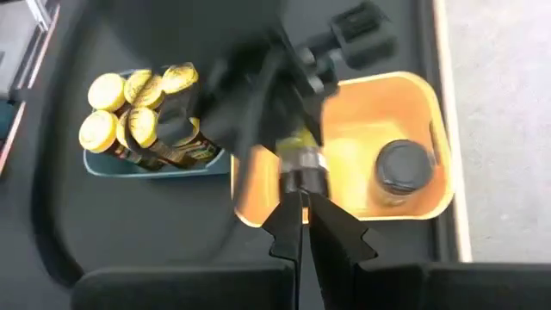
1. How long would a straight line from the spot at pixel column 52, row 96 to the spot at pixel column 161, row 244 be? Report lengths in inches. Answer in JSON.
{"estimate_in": 15}
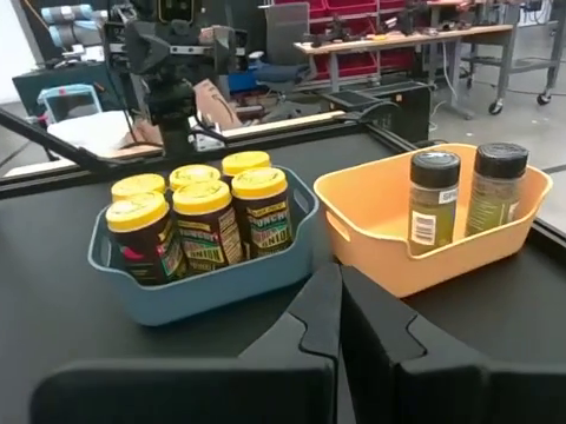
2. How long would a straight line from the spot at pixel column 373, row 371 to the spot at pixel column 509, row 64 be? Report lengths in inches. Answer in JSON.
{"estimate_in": 150}
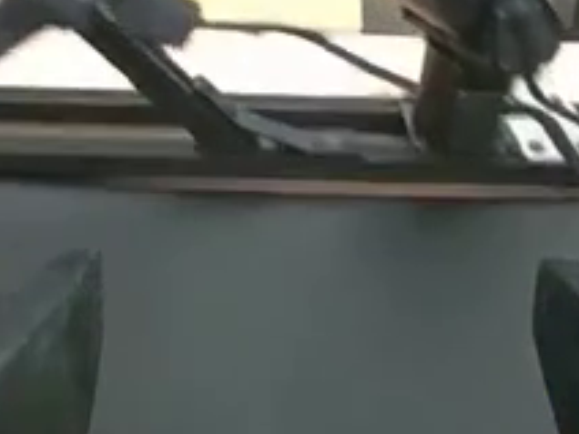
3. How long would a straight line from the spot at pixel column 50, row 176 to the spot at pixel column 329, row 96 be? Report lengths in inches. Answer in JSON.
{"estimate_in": 7}
